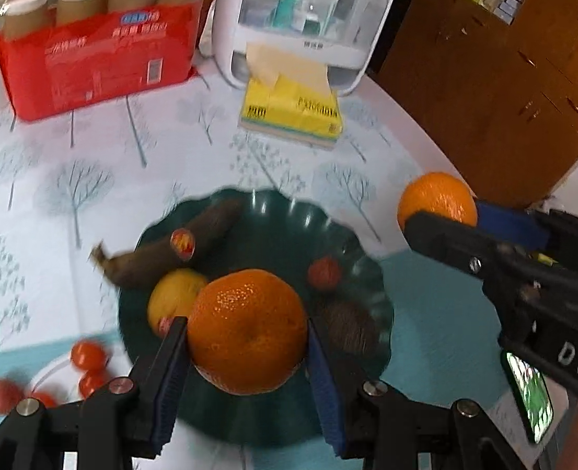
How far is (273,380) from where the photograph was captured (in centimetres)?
10.2

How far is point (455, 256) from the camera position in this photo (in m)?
0.110

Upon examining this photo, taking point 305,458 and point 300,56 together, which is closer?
point 305,458

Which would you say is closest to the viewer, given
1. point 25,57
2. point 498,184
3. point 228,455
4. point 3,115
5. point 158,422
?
point 158,422

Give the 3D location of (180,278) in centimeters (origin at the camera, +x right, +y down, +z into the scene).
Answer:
(-7.9, 3.2, 22.4)

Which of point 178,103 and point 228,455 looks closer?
point 228,455

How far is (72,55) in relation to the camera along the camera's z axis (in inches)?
11.22

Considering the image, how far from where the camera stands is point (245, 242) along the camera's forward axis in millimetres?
308

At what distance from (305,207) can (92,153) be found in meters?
0.260

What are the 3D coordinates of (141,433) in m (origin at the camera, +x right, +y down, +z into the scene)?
(-0.034, 0.048, 0.060)

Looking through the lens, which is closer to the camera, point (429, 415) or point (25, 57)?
point (429, 415)

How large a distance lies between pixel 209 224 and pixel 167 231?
0.041 metres

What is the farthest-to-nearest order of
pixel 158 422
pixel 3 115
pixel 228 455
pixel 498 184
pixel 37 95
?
pixel 498 184 → pixel 3 115 → pixel 37 95 → pixel 228 455 → pixel 158 422

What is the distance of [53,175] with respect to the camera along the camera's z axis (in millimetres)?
292

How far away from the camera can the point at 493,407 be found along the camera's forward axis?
0.291 metres

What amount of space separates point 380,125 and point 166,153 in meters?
0.370

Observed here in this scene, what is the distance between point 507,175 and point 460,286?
154.4cm

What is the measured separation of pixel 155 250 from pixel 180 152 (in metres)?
0.174

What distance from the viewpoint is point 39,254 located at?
23.9 cm

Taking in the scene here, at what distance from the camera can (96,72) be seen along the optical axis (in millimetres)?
331

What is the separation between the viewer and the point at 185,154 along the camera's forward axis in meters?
0.363

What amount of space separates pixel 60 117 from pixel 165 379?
17.31 inches

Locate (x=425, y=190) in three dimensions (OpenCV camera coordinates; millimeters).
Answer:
(61, -20, 132)
